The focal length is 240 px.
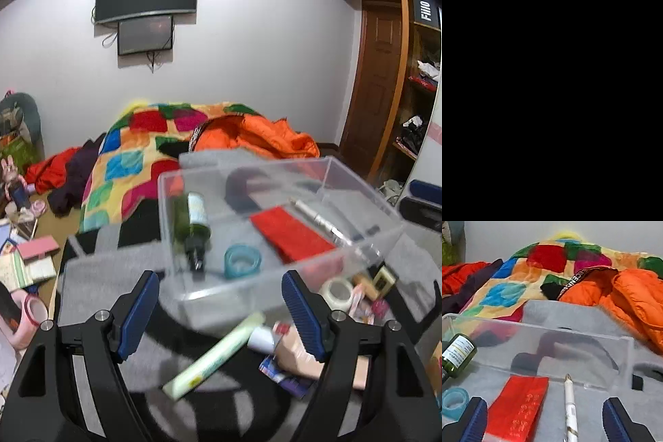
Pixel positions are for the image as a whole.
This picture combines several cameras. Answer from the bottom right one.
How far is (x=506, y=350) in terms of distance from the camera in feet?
1.041

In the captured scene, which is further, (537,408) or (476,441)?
(537,408)

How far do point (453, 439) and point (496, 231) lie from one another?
1952 mm

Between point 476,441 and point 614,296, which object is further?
point 614,296

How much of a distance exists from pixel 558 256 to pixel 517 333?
0.655m

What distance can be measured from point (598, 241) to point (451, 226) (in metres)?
1.148

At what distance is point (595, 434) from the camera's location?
9.27 inches

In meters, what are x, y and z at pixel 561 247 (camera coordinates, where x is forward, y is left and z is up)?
(0.902, -0.038, 0.338)

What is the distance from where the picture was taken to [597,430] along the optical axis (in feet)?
0.785

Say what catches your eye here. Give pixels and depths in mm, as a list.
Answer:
- grey cloth [662,408]: 257 mm

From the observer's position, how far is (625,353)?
25.1cm

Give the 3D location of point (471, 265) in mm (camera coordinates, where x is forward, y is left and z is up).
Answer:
(1255, 460, 383)

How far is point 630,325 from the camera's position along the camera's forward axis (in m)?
0.479

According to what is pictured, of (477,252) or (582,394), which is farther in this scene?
(477,252)

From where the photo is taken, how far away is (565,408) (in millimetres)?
256

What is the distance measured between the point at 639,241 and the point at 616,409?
1.724 metres

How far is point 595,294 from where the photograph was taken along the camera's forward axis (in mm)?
565

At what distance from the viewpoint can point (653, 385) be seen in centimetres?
31.3
